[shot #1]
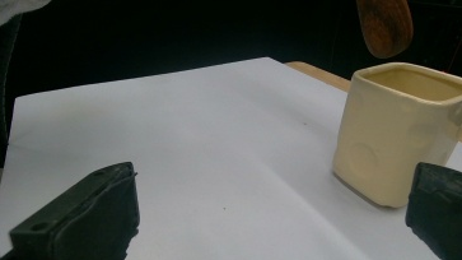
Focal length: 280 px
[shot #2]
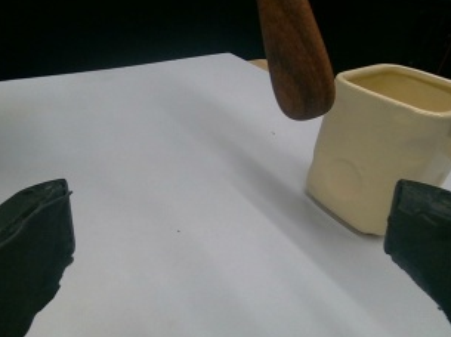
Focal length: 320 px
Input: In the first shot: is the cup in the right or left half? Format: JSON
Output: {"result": "right"}
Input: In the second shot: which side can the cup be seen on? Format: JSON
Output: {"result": "right"}
